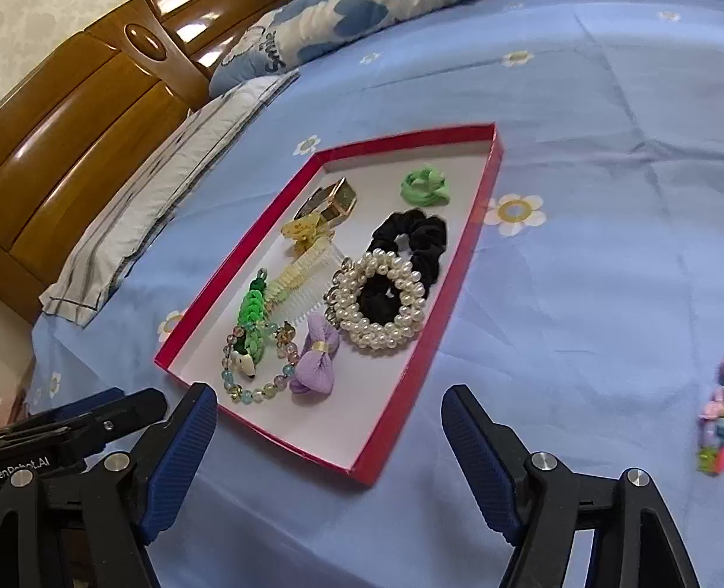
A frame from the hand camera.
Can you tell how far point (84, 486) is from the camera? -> 56 millimeters
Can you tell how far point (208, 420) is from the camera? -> 102 millimeters
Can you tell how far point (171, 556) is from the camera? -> 171 millimeters
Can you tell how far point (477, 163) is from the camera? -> 292 millimeters
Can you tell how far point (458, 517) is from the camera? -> 135 millimeters
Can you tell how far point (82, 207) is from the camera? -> 762 millimeters
